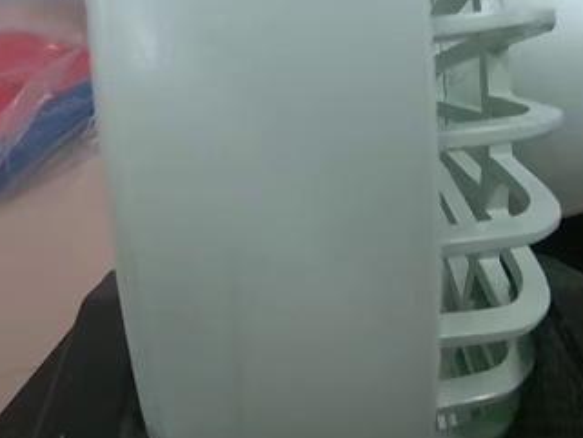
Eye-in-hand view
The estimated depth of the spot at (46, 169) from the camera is 0.388m.
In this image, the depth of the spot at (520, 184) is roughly 0.071m.
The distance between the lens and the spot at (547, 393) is 0.070m.
